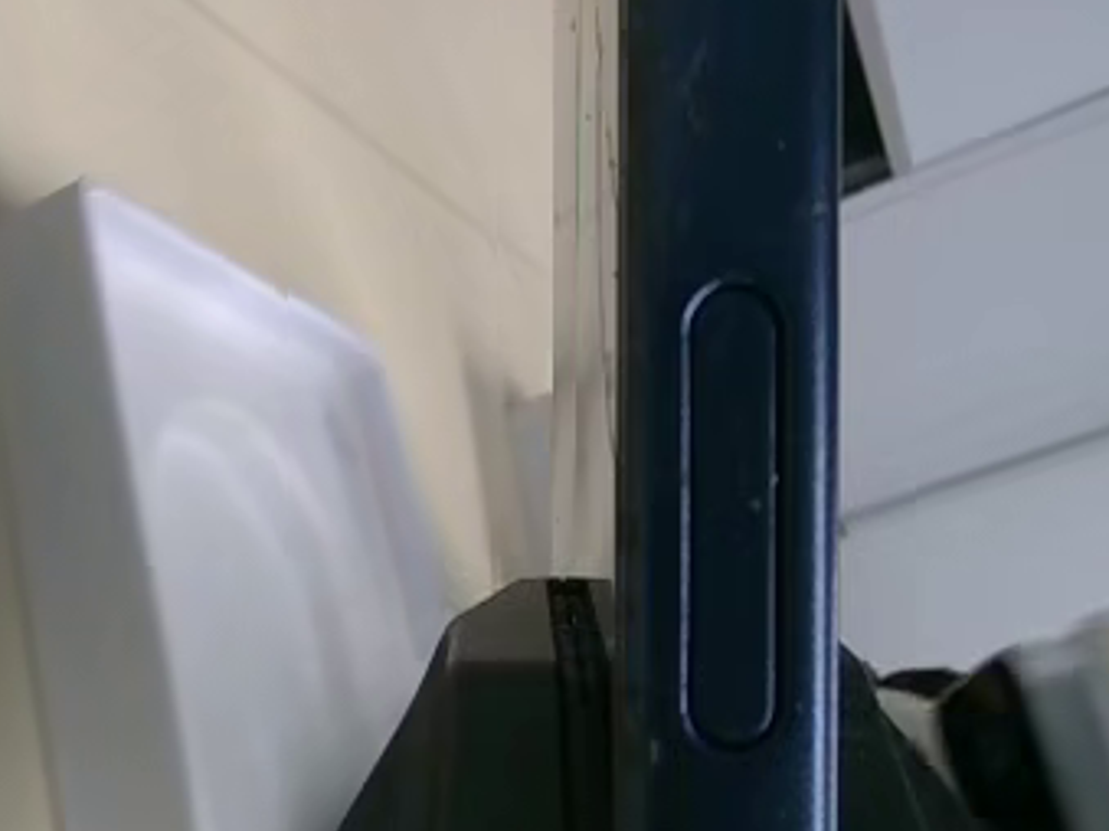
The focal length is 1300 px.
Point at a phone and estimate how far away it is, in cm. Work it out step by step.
Location: (734, 472)
Edge pixels: (619, 500), (835, 500)
Span in the image = 835 - 619 = 216 px
True span ≈ 1.0 cm
Distance from the camera = focal length × true span / span in the image = 1300 × 1.0 / 216 = 6.0 cm
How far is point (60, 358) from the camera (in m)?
0.213
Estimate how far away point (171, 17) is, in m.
0.323
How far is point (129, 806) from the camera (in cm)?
19.4
